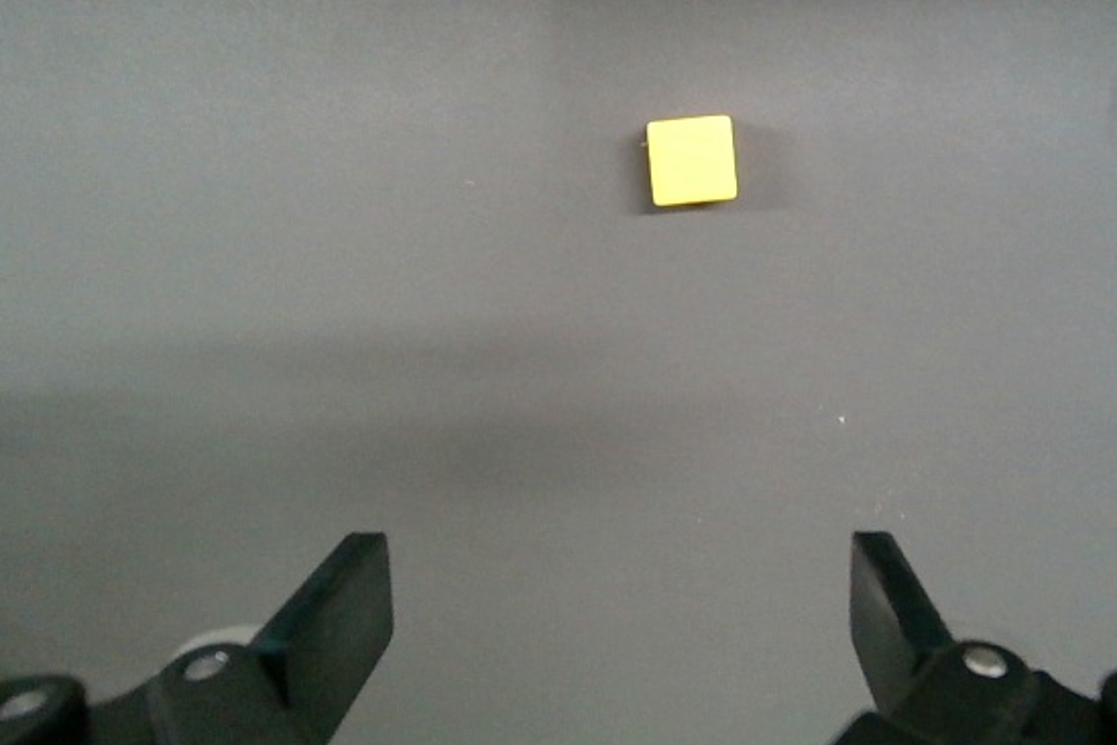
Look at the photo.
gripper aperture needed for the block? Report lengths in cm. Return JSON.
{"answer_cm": 5}
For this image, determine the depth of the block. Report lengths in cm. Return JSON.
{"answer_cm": 47}
